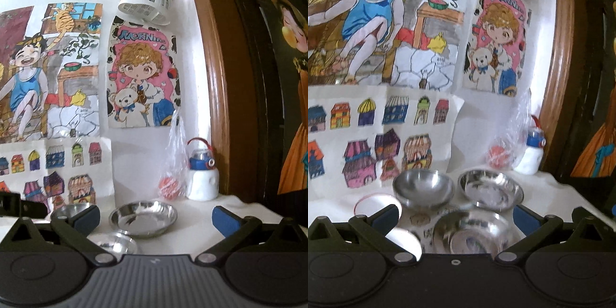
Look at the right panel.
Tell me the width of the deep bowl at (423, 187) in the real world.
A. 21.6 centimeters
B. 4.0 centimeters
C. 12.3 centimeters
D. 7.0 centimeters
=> C.
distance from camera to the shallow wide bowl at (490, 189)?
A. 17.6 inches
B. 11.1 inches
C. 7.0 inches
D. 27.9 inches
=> A.
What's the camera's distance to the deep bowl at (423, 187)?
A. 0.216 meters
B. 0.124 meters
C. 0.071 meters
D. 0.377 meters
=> D.
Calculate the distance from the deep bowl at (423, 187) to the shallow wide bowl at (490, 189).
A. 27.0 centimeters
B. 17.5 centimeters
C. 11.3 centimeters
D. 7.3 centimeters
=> B.
